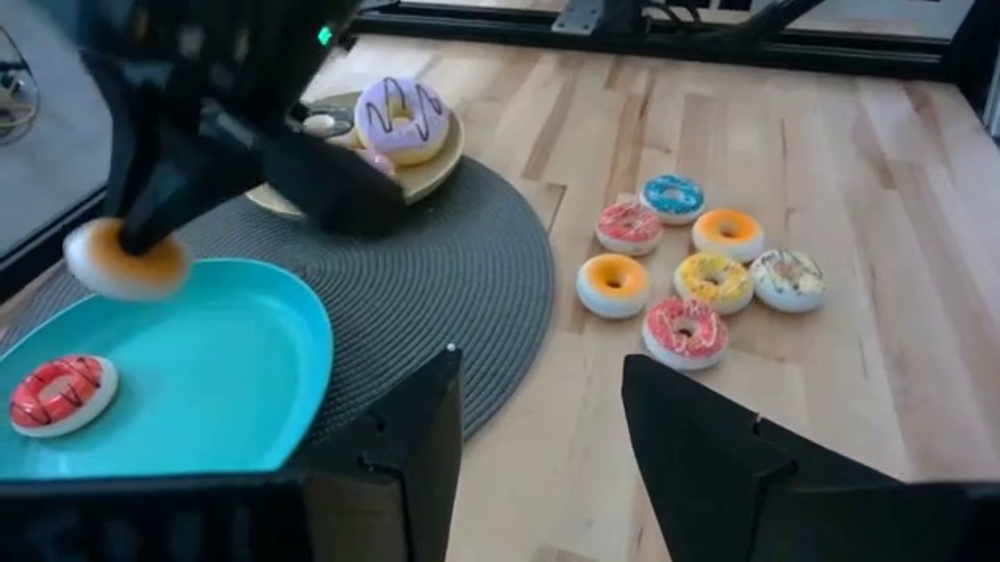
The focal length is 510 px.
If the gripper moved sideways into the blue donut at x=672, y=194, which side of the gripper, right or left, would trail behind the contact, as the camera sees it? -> Left.
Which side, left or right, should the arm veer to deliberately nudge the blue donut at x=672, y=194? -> Right.
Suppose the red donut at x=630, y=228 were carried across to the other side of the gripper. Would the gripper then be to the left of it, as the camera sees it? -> No.
